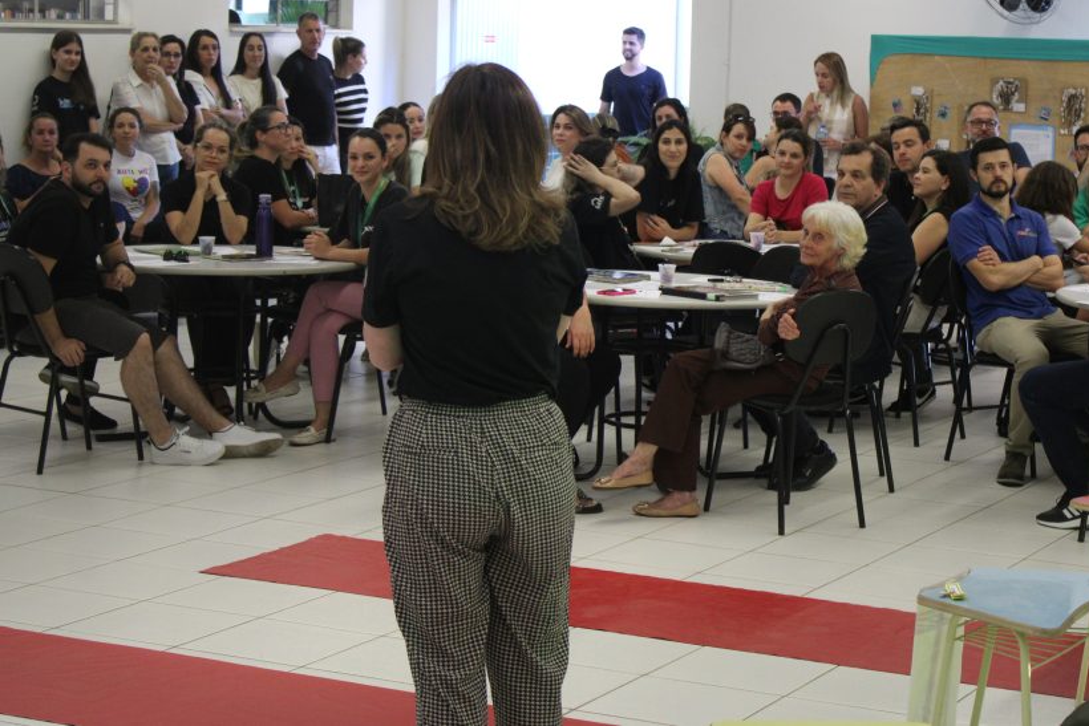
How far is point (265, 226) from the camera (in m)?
6.72
